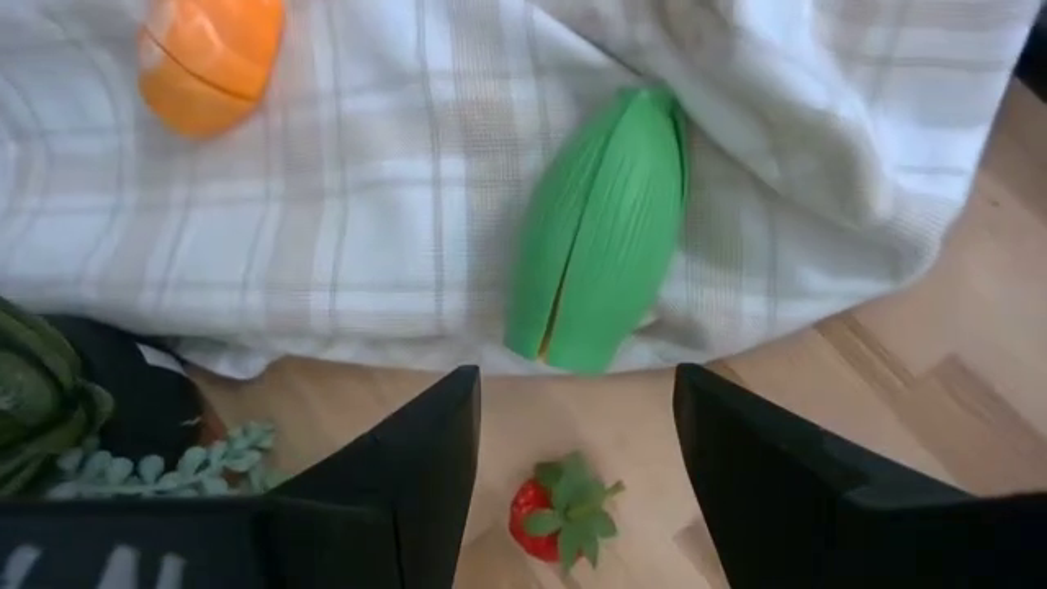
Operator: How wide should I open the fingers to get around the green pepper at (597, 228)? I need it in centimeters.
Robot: 4.8 cm
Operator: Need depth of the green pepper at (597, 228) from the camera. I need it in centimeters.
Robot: 14.9 cm
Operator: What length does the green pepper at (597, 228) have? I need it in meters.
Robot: 0.087 m
